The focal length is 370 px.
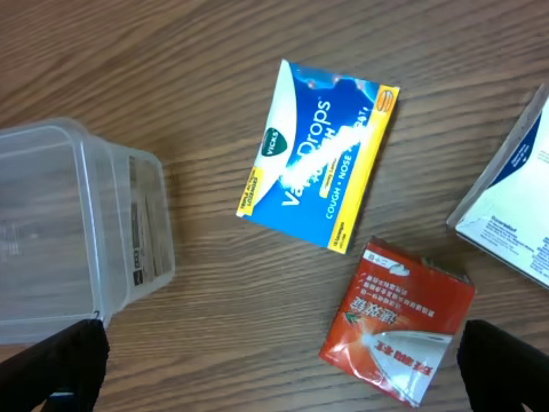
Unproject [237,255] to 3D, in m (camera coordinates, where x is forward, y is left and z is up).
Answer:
(0.297, 0.030, -0.040)

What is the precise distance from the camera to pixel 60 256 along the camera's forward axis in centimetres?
34.8

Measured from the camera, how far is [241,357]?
29.9 centimetres

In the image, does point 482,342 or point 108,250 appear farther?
point 108,250

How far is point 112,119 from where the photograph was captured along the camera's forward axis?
1.074 ft

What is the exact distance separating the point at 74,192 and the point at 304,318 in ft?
0.77

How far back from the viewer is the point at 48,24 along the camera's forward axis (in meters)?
0.34

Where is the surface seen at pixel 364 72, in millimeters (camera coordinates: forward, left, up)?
(265, -65, 96)

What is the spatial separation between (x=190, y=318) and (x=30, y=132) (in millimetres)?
182

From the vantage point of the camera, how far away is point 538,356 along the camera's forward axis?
7.0cm

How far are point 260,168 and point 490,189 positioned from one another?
14.2 centimetres

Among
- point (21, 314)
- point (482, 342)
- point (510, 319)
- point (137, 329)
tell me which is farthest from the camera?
point (21, 314)

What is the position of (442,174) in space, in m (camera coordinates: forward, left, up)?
(0.252, -0.115, 0.022)

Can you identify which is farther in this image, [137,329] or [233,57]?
[137,329]

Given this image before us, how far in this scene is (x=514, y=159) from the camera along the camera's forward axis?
0.21 metres

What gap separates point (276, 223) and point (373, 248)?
0.07 m

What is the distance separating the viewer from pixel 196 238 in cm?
30.7

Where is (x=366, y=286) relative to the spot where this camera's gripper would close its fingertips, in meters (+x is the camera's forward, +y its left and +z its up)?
(0.144, -0.059, -0.018)

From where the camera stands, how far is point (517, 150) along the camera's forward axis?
20.9 cm

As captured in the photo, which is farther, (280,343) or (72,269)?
(72,269)

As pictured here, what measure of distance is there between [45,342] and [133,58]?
29.6 centimetres

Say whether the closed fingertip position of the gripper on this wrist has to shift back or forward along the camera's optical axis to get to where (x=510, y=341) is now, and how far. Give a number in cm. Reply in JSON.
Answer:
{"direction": "back", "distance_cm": 1.9}

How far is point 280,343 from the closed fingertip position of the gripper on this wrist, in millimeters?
207

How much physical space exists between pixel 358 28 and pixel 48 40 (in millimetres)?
285

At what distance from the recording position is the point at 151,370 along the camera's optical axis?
32.3 cm

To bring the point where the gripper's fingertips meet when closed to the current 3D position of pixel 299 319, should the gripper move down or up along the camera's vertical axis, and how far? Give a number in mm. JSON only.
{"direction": "down", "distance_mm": 53}

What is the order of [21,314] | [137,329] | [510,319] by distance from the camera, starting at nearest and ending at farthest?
1. [510,319]
2. [137,329]
3. [21,314]
